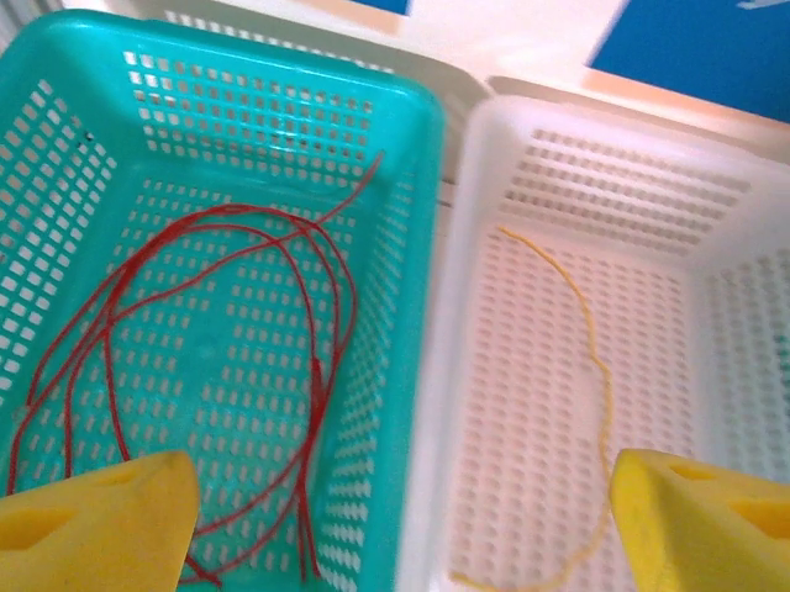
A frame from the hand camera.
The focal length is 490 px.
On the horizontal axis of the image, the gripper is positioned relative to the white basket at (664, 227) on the left.
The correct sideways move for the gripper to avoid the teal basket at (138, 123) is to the right.
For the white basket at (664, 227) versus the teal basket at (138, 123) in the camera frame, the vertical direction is down.
